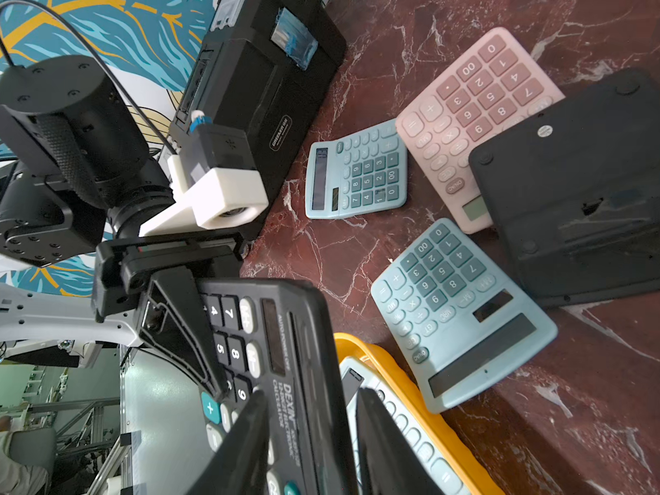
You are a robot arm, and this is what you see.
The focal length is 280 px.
Prompt: Depth to the pink calculator at (472, 111), please. Answer in m.
Response: 0.278 m

Prompt: The face-down black calculator at (596, 188): more than 0.5 m from the lens or not?
Response: no

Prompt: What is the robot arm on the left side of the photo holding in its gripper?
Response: A black calculator

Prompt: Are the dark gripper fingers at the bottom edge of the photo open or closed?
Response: The gripper is open.

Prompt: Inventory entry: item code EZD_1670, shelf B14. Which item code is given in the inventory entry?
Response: EZD_1670

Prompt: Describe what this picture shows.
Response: A robot arm reaches in from the left over a dark red marbled surface with several calculators in teal, pink, black and white, a yellow bin and a black case.

